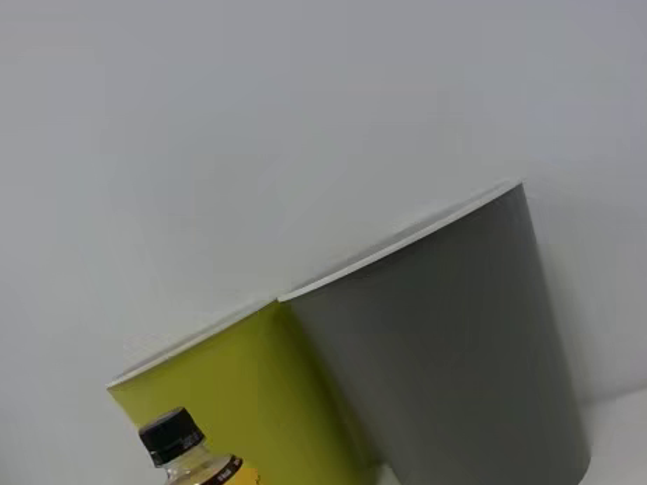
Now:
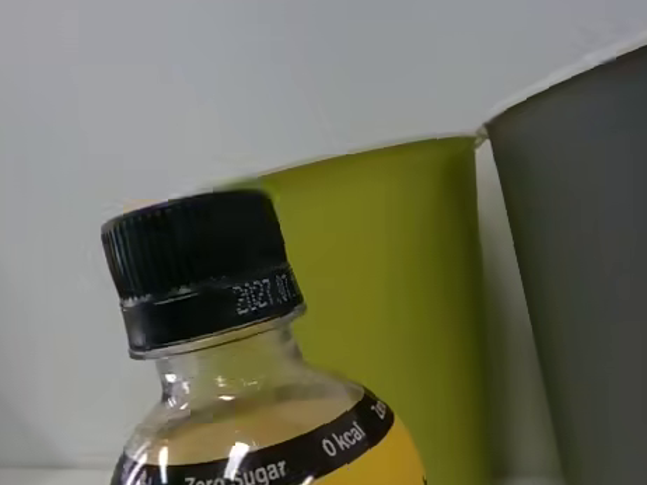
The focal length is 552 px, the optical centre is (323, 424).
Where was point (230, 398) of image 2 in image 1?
[189, 472]
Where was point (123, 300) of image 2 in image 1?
[150, 451]
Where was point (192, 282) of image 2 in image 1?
[170, 443]
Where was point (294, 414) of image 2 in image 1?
[208, 471]
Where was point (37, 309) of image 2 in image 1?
[32, 432]
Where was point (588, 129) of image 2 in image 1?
[313, 312]
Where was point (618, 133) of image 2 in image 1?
[323, 314]
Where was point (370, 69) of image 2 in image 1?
[224, 244]
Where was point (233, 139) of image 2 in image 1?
[150, 296]
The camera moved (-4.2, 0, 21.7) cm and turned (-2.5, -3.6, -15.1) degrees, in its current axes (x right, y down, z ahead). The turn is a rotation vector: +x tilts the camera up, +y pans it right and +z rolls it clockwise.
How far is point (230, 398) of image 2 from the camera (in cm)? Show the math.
Match in image 1: (189, 472)
Lens distortion: small
Without the rotation = (189, 472) rotated by (2.5, 3.6, 15.1) degrees = (220, 416)
Shift in y = 416 - 398 = 18 px
Pixels from centre = 416 - 424 = -8 px
Depth = (focal length · move down - pixels from centre · move ahead) / shift = (552 · 0 - (-8) · 21.7) / 18 = (0 - (-173.6)) / 18 = 173.6 / 18 = 9.6 cm
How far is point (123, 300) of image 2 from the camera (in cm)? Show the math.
Match in image 1: (150, 451)
Lens distortion: small
Without the rotation = (150, 451) rotated by (2.5, 3.6, 15.1) degrees = (189, 386)
Shift in y = 386 - 300 = 86 px
Pixels from centre = 386 - 424 = -38 px
Depth = (focal length · move down - pixels from centre · move ahead) / shift = (552 · 0 - (-38) · 21.7) / 86 = (0 - (-824.6)) / 86 = 824.6 / 86 = 9.6 cm
